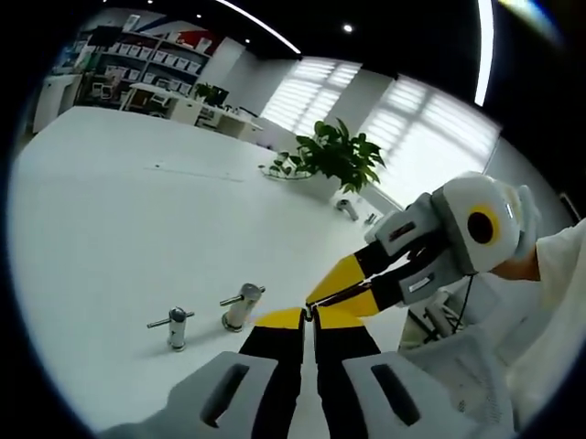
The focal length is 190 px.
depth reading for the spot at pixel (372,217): 102 centimeters
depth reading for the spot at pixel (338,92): 268 centimeters
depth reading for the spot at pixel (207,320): 17 centimeters
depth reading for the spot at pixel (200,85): 216 centimeters
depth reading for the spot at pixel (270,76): 362 centimeters
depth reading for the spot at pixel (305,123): 305 centimeters
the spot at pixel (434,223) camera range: 13 centimeters
